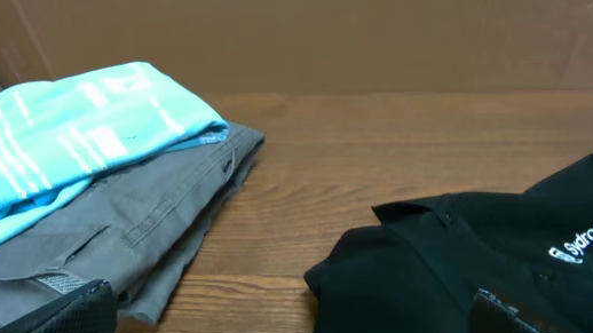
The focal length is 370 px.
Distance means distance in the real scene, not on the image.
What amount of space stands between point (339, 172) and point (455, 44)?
11.67 inches

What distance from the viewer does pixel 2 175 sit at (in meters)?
0.278

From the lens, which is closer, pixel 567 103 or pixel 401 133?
pixel 401 133

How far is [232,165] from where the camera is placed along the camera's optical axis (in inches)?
13.90

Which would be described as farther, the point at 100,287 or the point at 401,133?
the point at 401,133

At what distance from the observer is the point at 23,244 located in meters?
0.249

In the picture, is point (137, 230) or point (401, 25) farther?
point (401, 25)

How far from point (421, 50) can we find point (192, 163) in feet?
1.312

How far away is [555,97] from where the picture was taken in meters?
0.564

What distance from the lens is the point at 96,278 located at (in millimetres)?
210

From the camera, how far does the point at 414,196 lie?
38.0 cm

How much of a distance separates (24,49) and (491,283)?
70.4 centimetres

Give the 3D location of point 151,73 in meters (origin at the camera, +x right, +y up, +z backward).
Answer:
(-0.165, 0.106, -0.424)

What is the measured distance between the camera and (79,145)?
0.310 metres

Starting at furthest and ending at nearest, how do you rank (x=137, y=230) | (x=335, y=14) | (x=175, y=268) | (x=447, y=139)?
(x=335, y=14) → (x=447, y=139) → (x=175, y=268) → (x=137, y=230)

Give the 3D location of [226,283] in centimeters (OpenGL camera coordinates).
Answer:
(-5.6, -9.3, -29.5)

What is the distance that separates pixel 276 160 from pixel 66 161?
218mm

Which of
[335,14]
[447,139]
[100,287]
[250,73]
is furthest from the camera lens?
[250,73]

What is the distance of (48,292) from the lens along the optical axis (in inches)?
8.46

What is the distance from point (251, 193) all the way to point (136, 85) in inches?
6.54

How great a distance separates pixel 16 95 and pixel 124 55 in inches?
10.22

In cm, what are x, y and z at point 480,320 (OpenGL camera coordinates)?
(4.5, -3.8, -9.1)

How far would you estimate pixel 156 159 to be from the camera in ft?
1.087
